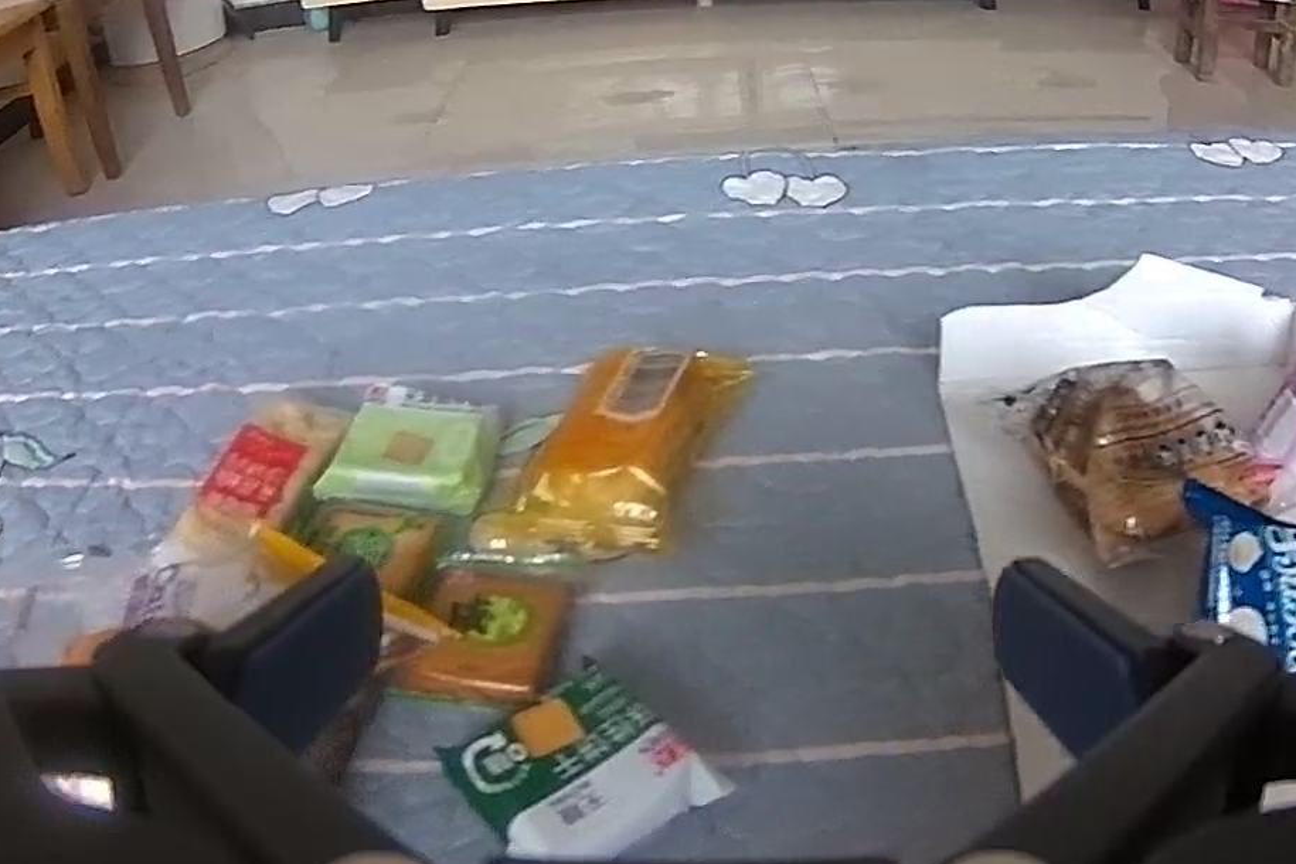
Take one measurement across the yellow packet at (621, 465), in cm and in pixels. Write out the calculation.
True size ≈ 4.6 cm
Edges: (560, 421), (671, 500)
Size in the image = √((671 - 560)² + (500 - 421)²) = 136 px
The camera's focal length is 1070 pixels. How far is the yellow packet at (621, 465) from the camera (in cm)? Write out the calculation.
Distance from the camera = focal length × true size / size in the image = 1070 × 4.6 / 136 = 36.2 cm
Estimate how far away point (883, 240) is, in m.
0.528
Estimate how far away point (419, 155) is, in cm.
192.7
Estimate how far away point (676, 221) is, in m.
0.555
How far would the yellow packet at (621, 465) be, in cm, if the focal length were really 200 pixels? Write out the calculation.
Distance from the camera = focal length × true size / size in the image = 200 × 4.6 / 136 = 6.8 cm
